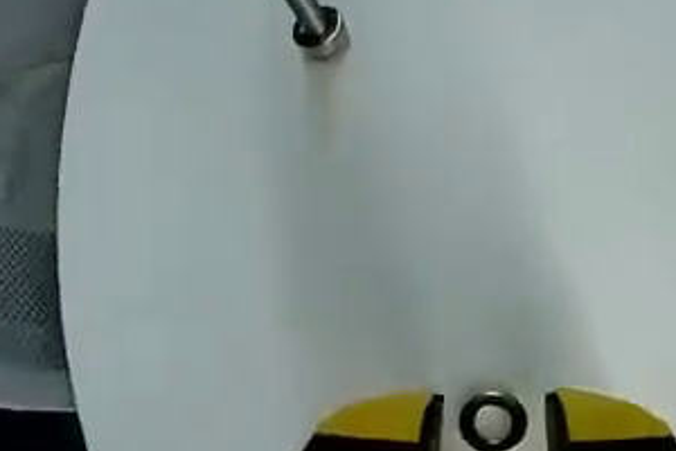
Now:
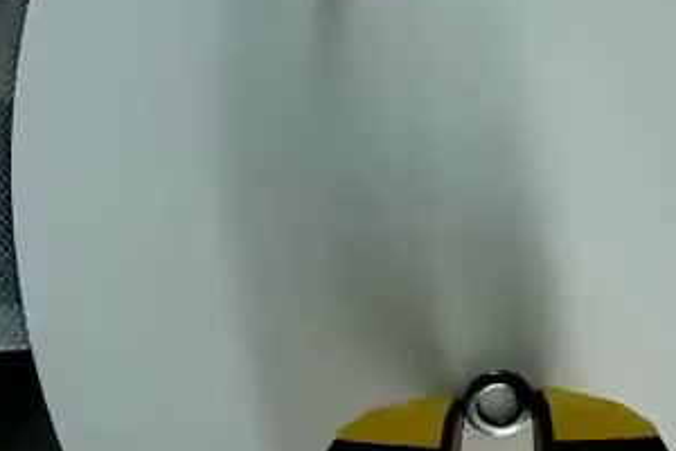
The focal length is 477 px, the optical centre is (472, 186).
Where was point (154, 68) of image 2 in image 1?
[179, 163]
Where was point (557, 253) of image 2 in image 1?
[545, 272]
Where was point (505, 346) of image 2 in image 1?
[513, 363]
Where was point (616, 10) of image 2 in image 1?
[565, 51]
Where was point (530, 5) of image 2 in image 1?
[489, 63]
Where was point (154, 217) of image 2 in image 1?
[187, 288]
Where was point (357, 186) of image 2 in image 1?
[359, 238]
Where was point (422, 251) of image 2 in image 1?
[422, 287]
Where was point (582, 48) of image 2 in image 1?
[540, 90]
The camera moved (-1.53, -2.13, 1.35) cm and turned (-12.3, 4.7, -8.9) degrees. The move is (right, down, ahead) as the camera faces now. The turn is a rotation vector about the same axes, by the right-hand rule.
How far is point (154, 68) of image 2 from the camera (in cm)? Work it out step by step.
Match in image 1: (179, 163)
Lens distortion: too large to triangulate
Estimated depth ≈ 13.0 cm
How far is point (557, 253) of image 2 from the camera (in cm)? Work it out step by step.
Match in image 1: (545, 272)
Lens distortion: small
Without the rotation = (545, 272) rotated by (12.3, -4.7, 8.9) degrees = (499, 176)
Shift in y = 176 − 253 = -77 px
Pixels from centre = 176 − 186 = -10 px
Depth = (focal length × move down − pixels from centre × move ahead) / shift = (477 × (-2.13) − (-10) × 1.35) / (-77) = (-1016.01 − (-13.5)) / (-77) = -1002.51 / (-77) = 13.0 cm
